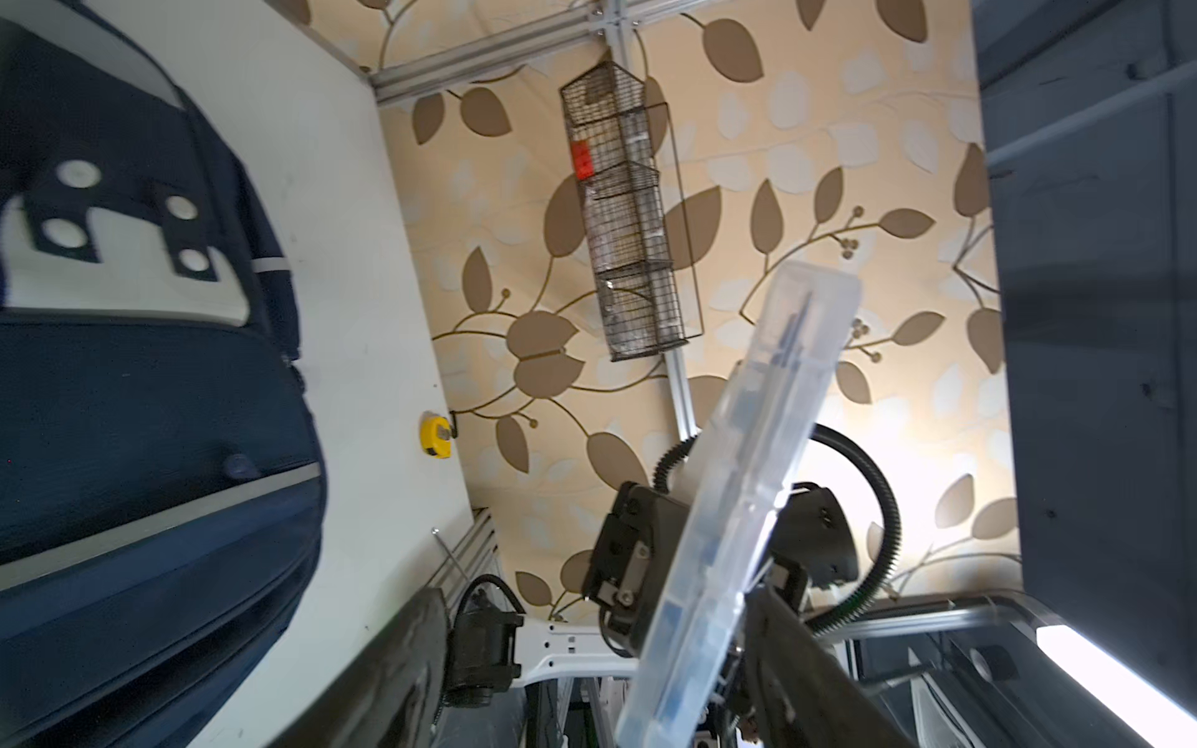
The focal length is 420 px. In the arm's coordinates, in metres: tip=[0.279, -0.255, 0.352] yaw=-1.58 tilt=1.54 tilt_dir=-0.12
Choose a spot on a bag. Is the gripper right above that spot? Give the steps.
Bag: pixel (164, 465)
Going straight down, the gripper lands: left of the picture
Gap right in the picture ≈ 0.007 m
Gap up in the picture ≈ 0.112 m
Picture right, in the arm's axes = (cos(yaw), sin(yaw)) = (cos(-1.58), sin(-1.58)) = (-0.009, -1.000)
Picture up, in the arm's axes = (-sin(yaw), cos(yaw)) = (1.000, -0.009)
Move = gap right × picture right + gap up × picture up = 0.007 × (-0.009, -1.000) + 0.112 × (1.000, -0.009) = (0.112, -0.008) m
Target = tip + move = (0.279, -0.255) + (0.112, -0.008) = (0.391, -0.263) m
Length of the move = √(0.112² + (-0.008)²) = 0.112 m
Lined up (within 0.02 m)? 0.112 ≥ 0.02, so no
